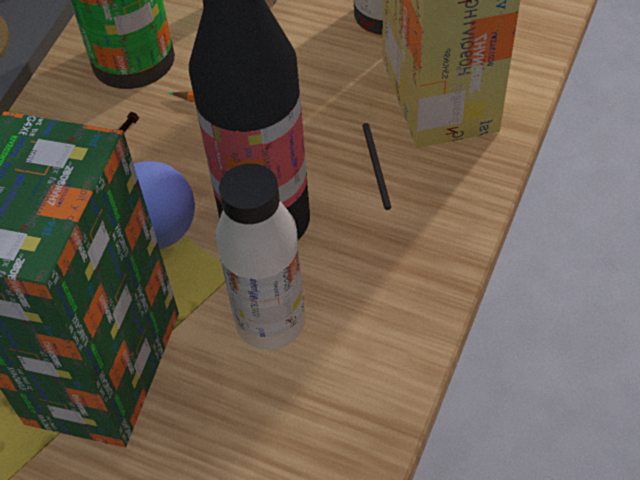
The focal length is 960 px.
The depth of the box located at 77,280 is 43.6 centimetres.
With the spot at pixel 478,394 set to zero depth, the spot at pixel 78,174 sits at -77.3 centimetres.
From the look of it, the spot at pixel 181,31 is 74.9 centimetres from the camera.
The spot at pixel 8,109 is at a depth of 70.3 centimetres.
